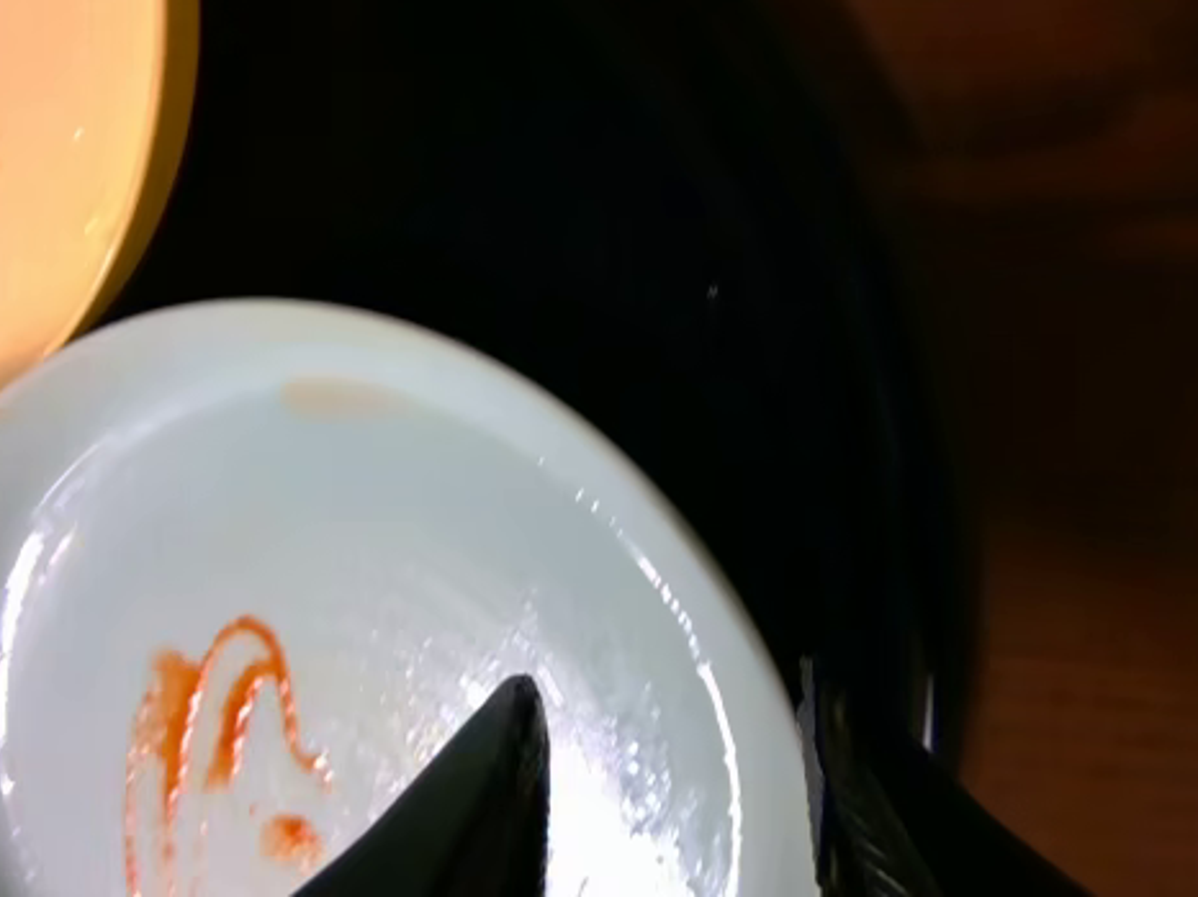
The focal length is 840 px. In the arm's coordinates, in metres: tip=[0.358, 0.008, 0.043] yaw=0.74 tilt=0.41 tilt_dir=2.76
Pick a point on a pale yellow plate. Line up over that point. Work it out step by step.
Pale yellow plate: pixel (11, 70)
Going straight down, the gripper lands at: (698, 634)
Error right in the image ≈ -0.129 m
Error up in the image ≈ 0.097 m
Image right, in the arm's axes = (cos(yaw), sin(yaw)) = (cos(0.74), sin(0.74)) = (0.738, 0.674)
Image up, in the arm's axes = (-sin(yaw), cos(yaw)) = (-0.674, 0.738)
Move = error right * image right + error up * image up = -0.129 * (0.738, 0.674) + 0.097 * (-0.674, 0.738) = (-0.161, -0.015) m
New position = tip + move = (0.358, 0.008) + (-0.161, -0.015) = (0.197, -0.007) m
Length of the move = sqrt((-0.161)^2 + (-0.015)^2) = 0.162 m
Lined up before the move (within 0.02 m)? 0.162 >= 0.02, so no
